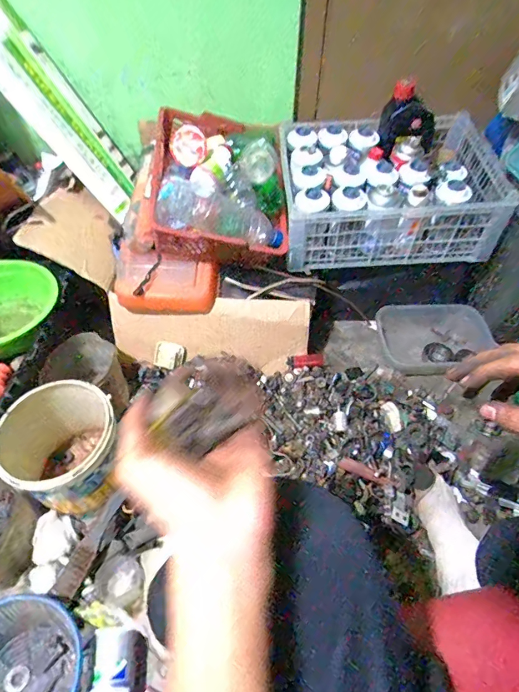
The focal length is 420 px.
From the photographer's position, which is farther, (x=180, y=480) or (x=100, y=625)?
(x=100, y=625)

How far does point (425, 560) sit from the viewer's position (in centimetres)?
63.5

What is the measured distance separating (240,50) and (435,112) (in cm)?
43.8

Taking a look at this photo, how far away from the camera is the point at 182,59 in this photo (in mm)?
914

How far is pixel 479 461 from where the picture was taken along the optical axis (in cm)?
76.3

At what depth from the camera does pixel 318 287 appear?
0.91 m

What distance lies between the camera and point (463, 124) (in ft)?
2.88

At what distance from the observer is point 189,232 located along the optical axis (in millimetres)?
760

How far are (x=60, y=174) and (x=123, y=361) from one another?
1.432 ft

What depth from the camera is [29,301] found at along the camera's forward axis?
871 mm

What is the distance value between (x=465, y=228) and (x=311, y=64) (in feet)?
1.59

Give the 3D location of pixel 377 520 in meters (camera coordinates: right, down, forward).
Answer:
(0.196, 0.290, 0.681)

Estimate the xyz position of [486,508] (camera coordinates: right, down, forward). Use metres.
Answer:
(0.394, 0.282, 0.712)

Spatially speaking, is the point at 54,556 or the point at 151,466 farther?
the point at 54,556

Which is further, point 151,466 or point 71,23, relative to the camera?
point 71,23

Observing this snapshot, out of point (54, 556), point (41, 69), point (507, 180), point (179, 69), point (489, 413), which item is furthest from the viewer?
point (179, 69)

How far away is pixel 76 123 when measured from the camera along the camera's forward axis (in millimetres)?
887

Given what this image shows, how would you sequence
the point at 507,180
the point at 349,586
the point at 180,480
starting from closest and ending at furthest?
the point at 180,480 → the point at 349,586 → the point at 507,180

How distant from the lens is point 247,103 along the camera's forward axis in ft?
3.12

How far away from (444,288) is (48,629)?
96.0 cm

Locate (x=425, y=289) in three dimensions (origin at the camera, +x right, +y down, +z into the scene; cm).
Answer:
(36.7, -12.4, 92.1)

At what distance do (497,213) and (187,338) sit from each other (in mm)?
635

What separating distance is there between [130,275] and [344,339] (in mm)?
500
